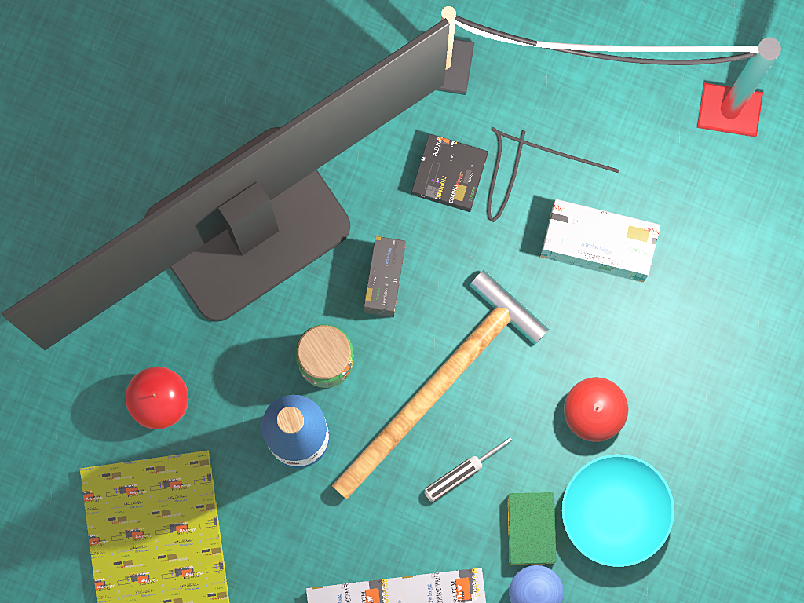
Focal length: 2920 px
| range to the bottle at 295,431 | 3.32 m |
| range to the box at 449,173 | 3.63 m |
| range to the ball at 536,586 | 3.54 m |
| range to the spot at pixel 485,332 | 3.61 m |
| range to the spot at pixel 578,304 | 3.64 m |
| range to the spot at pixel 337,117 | 3.32 m |
